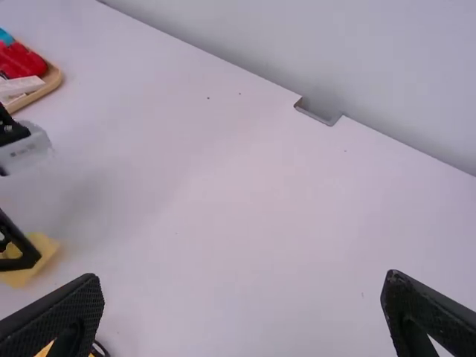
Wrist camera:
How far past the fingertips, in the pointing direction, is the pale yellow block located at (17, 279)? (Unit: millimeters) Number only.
136
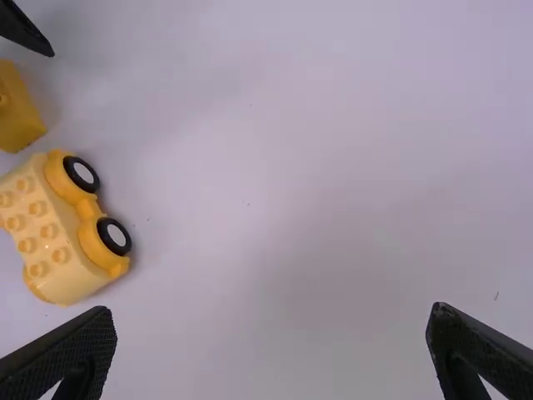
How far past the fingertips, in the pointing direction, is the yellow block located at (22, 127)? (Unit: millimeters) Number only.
155
